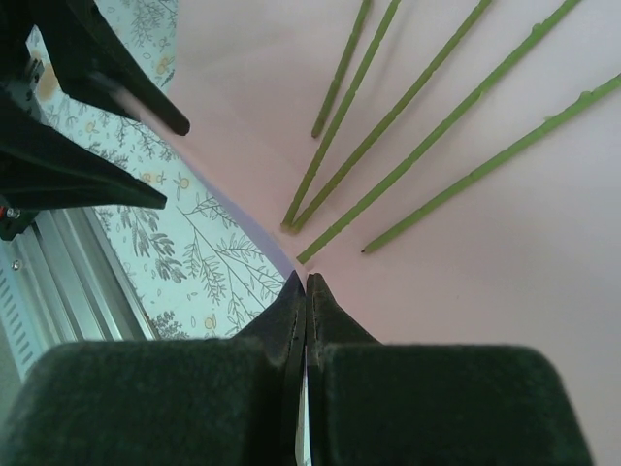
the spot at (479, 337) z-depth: 7.6 in.
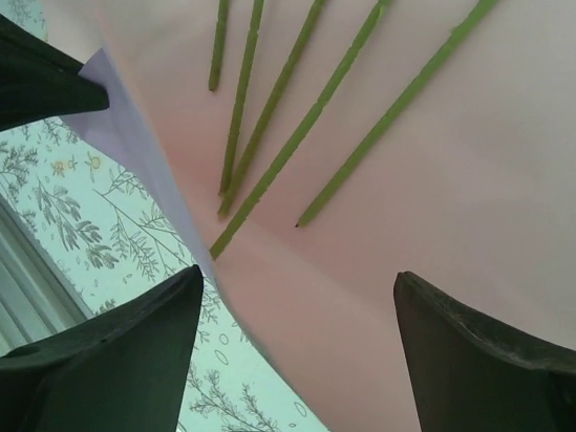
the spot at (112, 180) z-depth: 11.3 in.
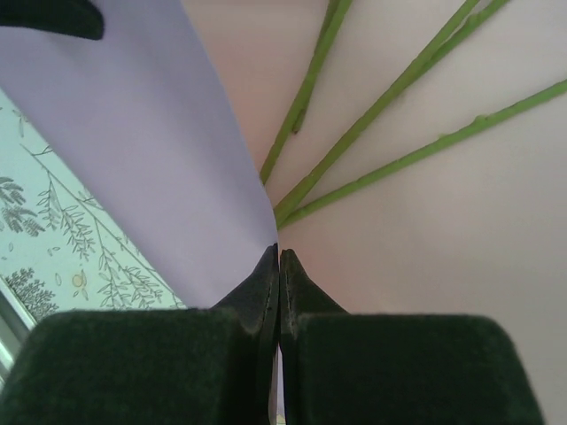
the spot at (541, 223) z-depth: 6.3 in.
